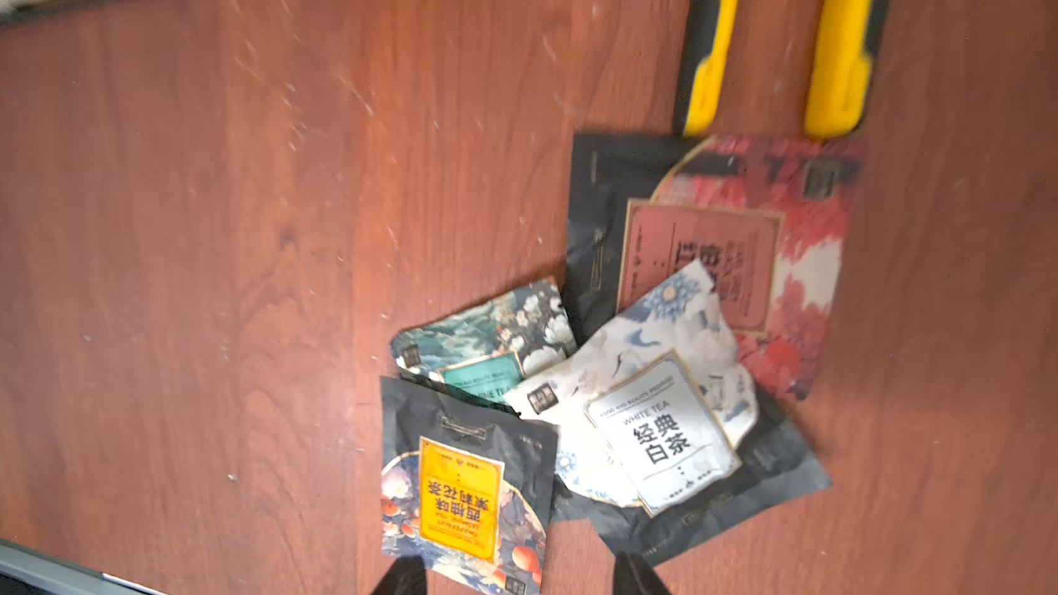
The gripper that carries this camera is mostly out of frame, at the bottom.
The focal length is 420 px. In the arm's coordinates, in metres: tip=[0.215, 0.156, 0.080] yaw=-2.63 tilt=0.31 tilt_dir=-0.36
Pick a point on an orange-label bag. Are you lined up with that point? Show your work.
Orange-label bag: pixel (461, 487)
Spot straight below the gripper: (562, 456)
Gap right in the picture ≈ -0.041 m
Gap up in the picture ≈ -0.020 m
Picture right, in the arm's axes = (cos(yaw), sin(yaw)) = (cos(-2.63), sin(-2.63)) = (-0.872, -0.490)
Picture up, in the arm's axes = (-sin(yaw), cos(yaw)) = (0.490, -0.872)
Move = gap right × picture right + gap up × picture up = -0.041 × (-0.872, -0.490) + (-0.020) × (0.490, -0.872) = (0.026, 0.038) m
Target = tip + move = (0.215, 0.156) + (0.026, 0.038) = (0.241, 0.194) m
Length of the move = √(0.026² + 0.038²) = 0.046 m
Lined up (within 0.02 m)? 0.046 ≥ 0.02, so no
